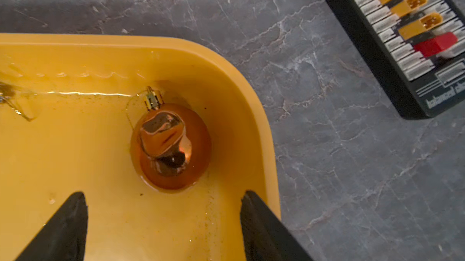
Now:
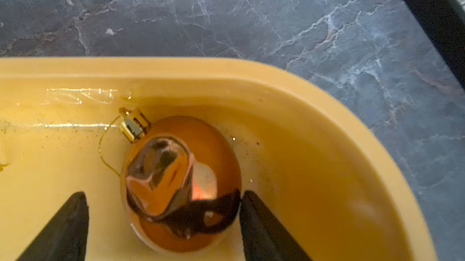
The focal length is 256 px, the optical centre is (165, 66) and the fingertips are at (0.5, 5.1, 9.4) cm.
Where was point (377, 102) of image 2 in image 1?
[313, 82]
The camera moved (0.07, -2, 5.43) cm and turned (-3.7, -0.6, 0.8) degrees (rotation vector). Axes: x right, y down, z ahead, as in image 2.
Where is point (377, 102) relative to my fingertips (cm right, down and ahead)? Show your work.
Match in image 1: (313, 82)
Lens distortion: small
Corrected for the turn = (313, 82) rotated by (3.7, 0.6, -0.8) degrees = (316, 63)
Shift in x = 316 - 377 = -61 px
Pixels from centre = 316 - 165 = 151 px
Depth = (focal length · move right - pixels from centre · move ahead) / shift = (256 · 0.07 - 151 · 5.43) / (-61) = (17.92 - 819.93) / (-61) = -802.01 / (-61) = 13.1 cm
Right of the camera ≈ 10.8 cm
Down from the camera ≈ 1.7 cm
Offset = (right, down, depth) - fingertips = (10.8, 1.7, 13.1) - (0.5, 5.1, 9.4) = (10.3, -3.4, 3.7) cm
Would closing now pinch that exact spot? no
